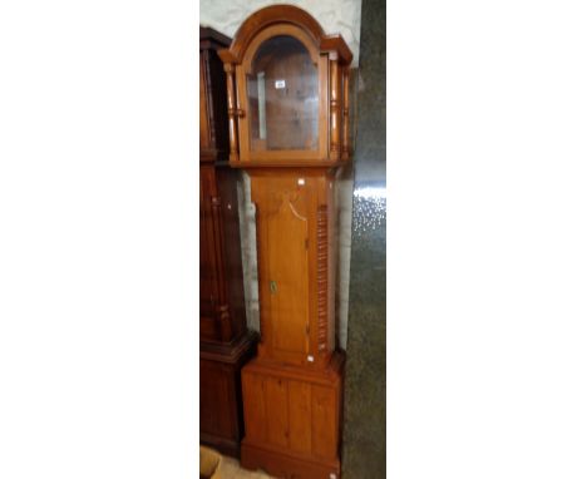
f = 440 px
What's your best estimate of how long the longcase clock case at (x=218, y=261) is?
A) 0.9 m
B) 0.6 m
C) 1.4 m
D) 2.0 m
D
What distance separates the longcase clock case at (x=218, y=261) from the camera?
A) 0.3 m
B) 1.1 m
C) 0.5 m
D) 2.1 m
D
